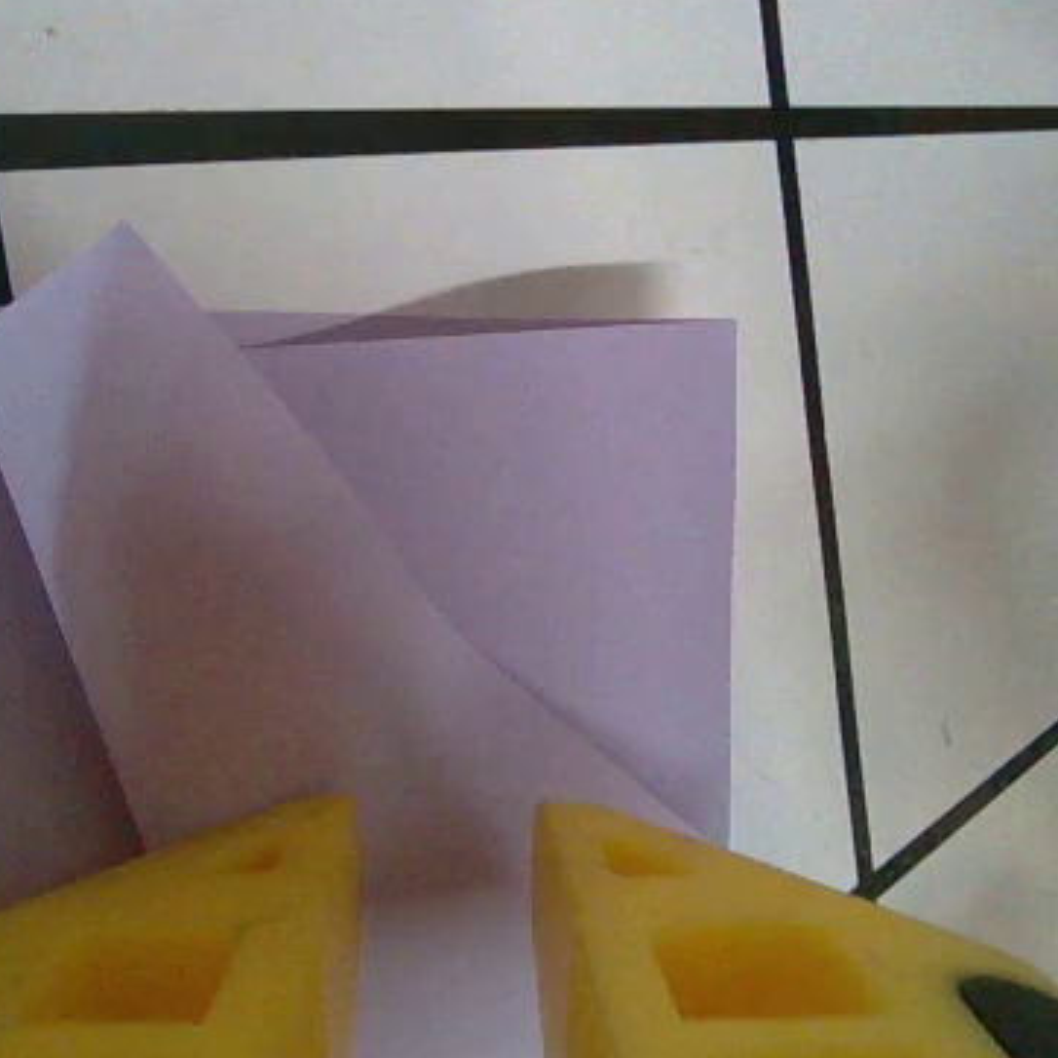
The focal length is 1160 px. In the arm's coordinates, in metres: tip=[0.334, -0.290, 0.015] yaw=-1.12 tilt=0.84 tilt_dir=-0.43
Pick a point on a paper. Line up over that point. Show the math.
Paper: pixel (267, 661)
Where the gripper would land: (431, 854)
Gap right in the picture ~ -0.014 m
Gap up in the picture ~ 0.017 m
Picture right, in the arm's axes = (cos(yaw), sin(yaw)) = (cos(-1.12), sin(-1.12)) = (0.436, -0.900)
Picture up, in the arm's axes = (-sin(yaw), cos(yaw)) = (0.900, 0.436)
Move = gap right * picture right + gap up * picture up = -0.014 * (0.436, -0.900) + 0.017 * (0.900, 0.436) = (0.009, 0.020) m
Target = tip + move = (0.334, -0.290) + (0.009, 0.020) = (0.343, -0.270) m
Length of the move = sqrt(0.009**2 + 0.020**2) = 0.022 m
Lined up to begin with (within 0.02 m)? 0.022 >= 0.02, so no
